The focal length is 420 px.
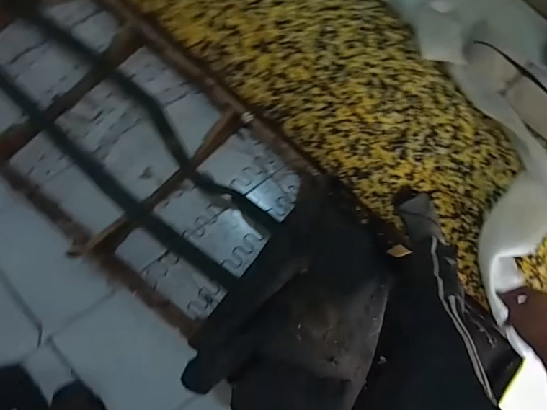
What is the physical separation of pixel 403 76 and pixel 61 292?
1.218 meters

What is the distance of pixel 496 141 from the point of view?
3.884 feet

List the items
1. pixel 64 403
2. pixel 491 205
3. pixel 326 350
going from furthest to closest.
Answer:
pixel 64 403 → pixel 491 205 → pixel 326 350

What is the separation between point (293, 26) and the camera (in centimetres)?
127.6

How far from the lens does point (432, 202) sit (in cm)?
118.8

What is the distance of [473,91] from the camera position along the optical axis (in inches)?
48.53

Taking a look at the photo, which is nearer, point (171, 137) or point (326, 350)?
point (326, 350)

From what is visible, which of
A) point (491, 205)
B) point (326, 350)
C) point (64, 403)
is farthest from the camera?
point (64, 403)

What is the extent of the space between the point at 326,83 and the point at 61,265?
3.185ft

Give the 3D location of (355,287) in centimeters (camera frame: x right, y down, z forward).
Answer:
(21.7, 21.1, 105.3)

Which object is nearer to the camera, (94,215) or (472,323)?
(472,323)

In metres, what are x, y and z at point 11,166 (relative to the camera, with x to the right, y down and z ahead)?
(-0.734, -0.116, 1.380)

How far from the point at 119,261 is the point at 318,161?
633 mm

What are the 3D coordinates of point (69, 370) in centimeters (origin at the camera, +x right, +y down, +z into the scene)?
(-54.4, 45.9, 130.7)

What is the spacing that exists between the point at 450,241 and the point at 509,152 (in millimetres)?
336

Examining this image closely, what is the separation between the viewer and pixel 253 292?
1.029 m

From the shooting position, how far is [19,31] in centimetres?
140.8

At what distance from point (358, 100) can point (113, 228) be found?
2.597 feet

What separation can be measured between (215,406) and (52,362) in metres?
0.462

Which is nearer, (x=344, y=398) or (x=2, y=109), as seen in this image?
(x=344, y=398)

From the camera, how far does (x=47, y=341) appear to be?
4.330ft

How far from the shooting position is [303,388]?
100.8cm

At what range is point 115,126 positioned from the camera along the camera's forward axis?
4.237ft
